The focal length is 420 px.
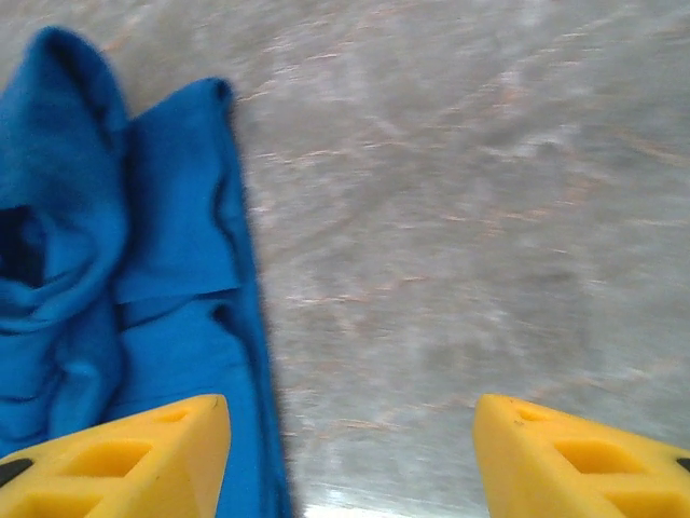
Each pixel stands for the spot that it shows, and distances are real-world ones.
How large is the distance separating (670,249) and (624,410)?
0.186ft

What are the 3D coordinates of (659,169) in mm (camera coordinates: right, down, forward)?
(108, -30, 145)

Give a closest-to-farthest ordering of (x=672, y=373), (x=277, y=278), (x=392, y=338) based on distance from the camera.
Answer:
(x=672, y=373), (x=392, y=338), (x=277, y=278)

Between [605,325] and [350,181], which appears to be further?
[350,181]

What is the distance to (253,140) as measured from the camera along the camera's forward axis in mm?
219

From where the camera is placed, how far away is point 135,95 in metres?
0.260

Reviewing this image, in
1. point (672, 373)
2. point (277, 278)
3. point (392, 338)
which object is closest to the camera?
point (672, 373)

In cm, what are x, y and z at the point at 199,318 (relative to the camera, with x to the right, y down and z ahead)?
(-7.3, 3.1, 20.5)

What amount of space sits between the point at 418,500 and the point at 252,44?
0.765ft

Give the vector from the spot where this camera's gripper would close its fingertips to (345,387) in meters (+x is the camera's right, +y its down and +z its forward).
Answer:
(-0.002, 0.023, 0.091)

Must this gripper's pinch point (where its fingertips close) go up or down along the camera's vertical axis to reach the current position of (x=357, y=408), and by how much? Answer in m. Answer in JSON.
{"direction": "down", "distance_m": 0.030}

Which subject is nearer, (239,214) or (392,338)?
(392,338)

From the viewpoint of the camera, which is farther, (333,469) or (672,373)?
(333,469)

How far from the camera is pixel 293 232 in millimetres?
203

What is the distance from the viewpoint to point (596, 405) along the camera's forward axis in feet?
0.478

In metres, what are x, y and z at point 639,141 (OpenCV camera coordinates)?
(0.103, -0.040, 0.149)

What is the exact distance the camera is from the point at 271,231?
0.208 meters

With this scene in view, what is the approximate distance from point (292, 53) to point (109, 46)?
147 millimetres

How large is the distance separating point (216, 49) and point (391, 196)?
140mm

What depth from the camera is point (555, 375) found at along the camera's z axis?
152 mm

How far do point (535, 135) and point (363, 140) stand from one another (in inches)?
2.85

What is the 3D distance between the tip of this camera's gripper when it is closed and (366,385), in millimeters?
90

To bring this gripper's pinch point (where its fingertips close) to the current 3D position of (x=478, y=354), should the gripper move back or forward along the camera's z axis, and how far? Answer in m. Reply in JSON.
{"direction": "forward", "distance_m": 0.070}

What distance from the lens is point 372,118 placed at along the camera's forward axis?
19.2 centimetres

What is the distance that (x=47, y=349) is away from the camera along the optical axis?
0.684 feet

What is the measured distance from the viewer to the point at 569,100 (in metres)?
0.159

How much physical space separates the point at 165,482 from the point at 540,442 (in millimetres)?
60
